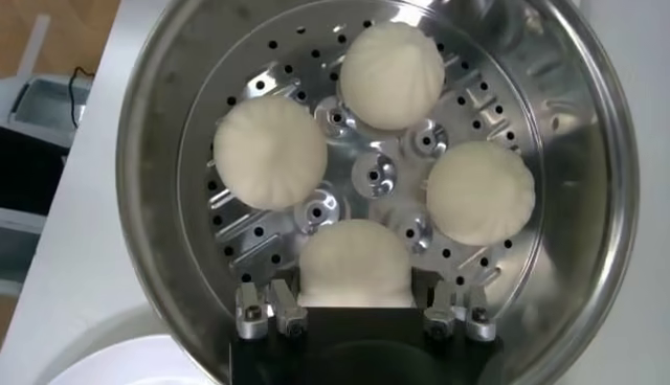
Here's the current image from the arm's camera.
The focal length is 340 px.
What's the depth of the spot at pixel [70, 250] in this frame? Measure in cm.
36.7 cm
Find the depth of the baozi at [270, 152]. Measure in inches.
8.0 in
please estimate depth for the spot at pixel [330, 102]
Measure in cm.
25.9 cm
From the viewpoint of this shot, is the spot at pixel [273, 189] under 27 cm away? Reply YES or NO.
YES
